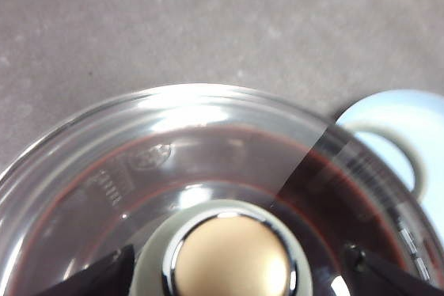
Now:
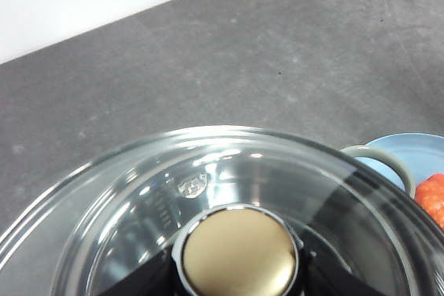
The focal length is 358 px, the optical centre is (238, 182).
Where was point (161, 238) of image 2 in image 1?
hidden
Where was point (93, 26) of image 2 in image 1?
out of view
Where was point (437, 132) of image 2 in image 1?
[434, 89]
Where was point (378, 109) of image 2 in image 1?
[373, 55]
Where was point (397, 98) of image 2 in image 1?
[395, 43]
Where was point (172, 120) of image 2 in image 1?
[123, 49]
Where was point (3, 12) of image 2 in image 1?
out of view
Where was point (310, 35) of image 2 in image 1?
out of view
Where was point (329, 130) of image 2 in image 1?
[316, 78]
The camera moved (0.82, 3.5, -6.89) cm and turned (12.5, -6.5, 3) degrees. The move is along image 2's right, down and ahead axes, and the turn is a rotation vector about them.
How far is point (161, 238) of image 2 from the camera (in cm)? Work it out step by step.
Match in image 1: hidden, so can't triangulate
Depth by eye ≈ 18.9 cm
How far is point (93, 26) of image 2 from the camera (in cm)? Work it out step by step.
Match in image 1: out of view, so can't triangulate
Depth by eye ≈ 60.5 cm
